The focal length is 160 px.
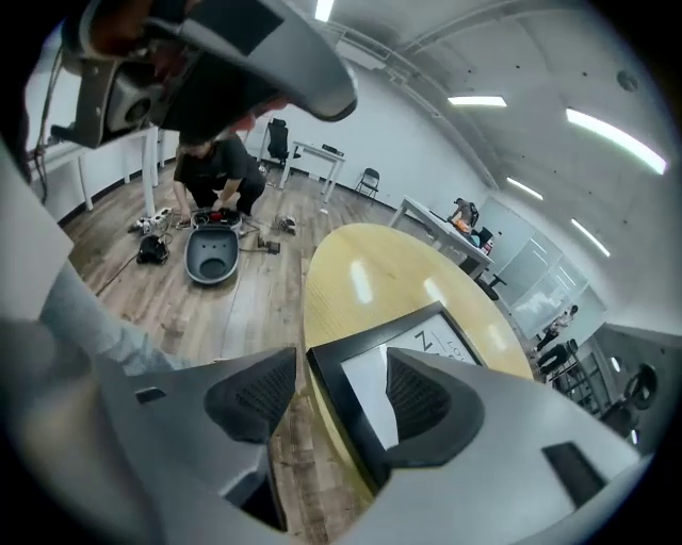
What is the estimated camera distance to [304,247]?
144.7 cm

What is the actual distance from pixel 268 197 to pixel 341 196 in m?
1.899

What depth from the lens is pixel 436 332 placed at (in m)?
0.177

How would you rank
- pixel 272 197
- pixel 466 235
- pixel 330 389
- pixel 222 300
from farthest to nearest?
pixel 272 197 → pixel 466 235 → pixel 222 300 → pixel 330 389

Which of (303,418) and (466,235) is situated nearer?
(303,418)

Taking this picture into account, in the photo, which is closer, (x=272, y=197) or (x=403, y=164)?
(x=272, y=197)

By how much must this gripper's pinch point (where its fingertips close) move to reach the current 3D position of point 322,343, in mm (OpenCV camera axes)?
(-5, 3, 12)

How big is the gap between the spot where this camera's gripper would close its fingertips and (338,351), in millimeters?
12

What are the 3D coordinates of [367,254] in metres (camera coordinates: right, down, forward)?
(0.046, -0.026, 0.254)

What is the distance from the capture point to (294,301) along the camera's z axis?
996 mm

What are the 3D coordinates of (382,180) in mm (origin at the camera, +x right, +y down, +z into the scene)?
(1194, -2474, 3976)

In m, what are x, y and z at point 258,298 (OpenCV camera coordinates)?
(-0.476, 0.166, 0.895)

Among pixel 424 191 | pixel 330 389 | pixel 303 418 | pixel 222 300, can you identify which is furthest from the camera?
pixel 424 191

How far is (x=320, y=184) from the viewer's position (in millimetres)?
3448

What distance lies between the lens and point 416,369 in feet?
0.187

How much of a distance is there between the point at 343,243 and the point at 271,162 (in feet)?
14.124

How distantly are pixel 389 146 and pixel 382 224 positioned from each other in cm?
227.8

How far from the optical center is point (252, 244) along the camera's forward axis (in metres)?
1.186

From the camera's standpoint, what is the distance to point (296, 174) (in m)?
3.423

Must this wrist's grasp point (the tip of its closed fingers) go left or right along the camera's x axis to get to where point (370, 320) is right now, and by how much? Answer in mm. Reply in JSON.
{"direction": "right", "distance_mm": 39}

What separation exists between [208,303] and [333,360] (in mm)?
935

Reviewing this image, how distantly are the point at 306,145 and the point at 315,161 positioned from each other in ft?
5.890

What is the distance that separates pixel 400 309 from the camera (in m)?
0.192

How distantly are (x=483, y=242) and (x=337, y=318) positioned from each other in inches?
107.17

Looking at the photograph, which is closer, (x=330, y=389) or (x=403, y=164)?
(x=330, y=389)

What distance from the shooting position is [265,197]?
1881 millimetres

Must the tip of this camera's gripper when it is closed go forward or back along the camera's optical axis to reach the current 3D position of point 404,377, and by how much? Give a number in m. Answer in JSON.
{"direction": "back", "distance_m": 0.043}
